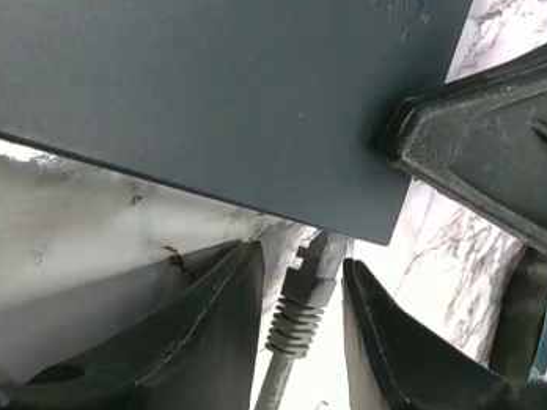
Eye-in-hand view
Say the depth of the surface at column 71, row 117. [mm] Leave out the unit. 68
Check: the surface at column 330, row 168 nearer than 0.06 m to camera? no
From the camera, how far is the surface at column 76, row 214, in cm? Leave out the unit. 10.6
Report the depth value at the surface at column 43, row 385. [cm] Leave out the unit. 7.7
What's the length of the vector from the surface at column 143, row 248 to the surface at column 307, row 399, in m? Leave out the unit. 0.115
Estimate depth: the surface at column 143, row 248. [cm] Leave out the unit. 12.2
